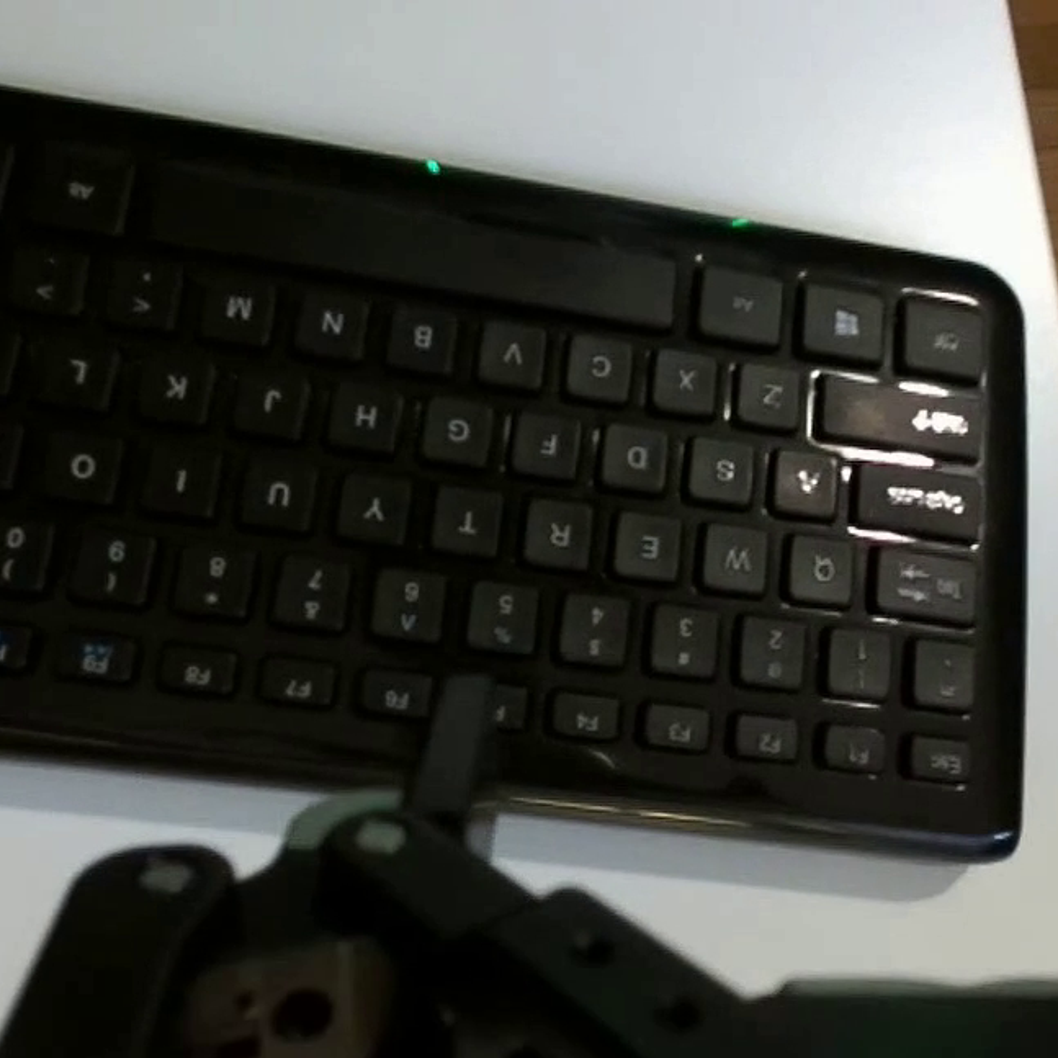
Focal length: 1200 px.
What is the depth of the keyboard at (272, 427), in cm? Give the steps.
Actual span: about 13.7 cm
Endpoints: (233, 779), (305, 142)
Apparent span = sqrt((305 - 233)^2 + (779 - 142)^2) = 641 px
Depth = focal length * actual span / apparent span = 1200 * 13.7 / 641 = 25.6 cm
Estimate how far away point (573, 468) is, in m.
0.25
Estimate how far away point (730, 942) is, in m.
0.26
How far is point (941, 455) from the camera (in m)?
0.27
